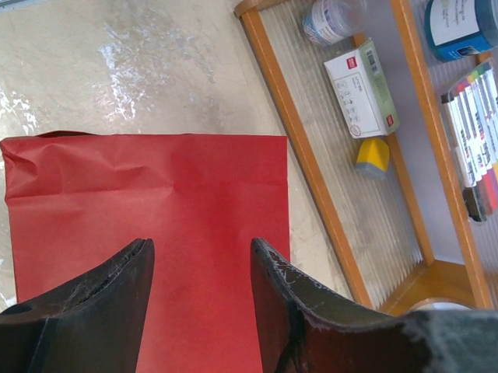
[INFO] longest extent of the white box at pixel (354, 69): 11 centimetres
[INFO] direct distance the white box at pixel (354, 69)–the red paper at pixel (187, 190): 27 centimetres
